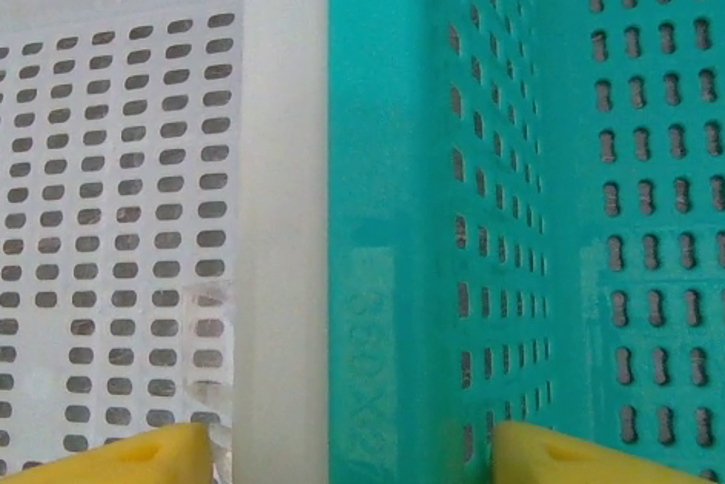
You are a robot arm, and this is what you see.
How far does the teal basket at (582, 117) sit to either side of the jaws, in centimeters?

Something like 6.4 centimeters to the right.

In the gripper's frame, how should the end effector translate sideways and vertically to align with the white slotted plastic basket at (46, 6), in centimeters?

It's 11.0 centimeters to the left and 4.9 centimeters up in the gripper's frame.

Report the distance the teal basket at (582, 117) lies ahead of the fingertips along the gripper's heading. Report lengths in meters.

About 0.093 meters, forward only.

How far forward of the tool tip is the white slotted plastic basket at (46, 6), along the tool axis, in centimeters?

Around 16.1 centimeters forward.

